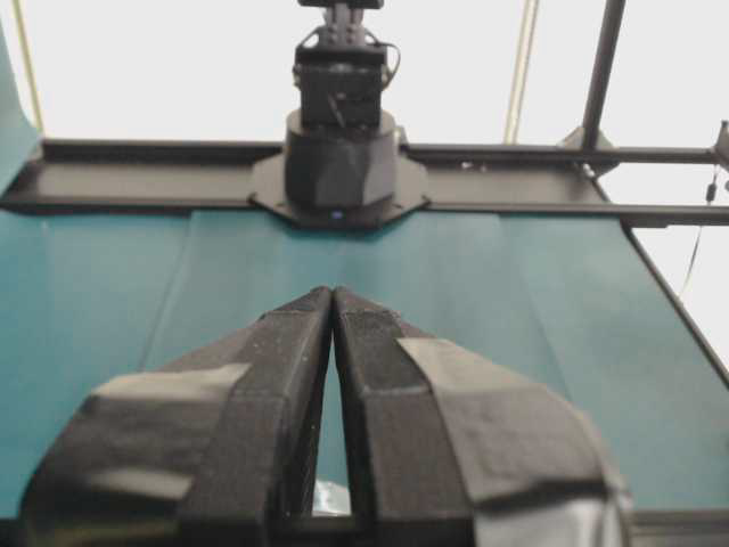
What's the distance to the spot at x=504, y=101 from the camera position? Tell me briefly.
That's 115.1 centimeters.

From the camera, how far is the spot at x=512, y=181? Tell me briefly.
I'd estimate 89.0 centimeters.

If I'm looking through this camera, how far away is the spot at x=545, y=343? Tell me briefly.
That's 62.0 centimeters.

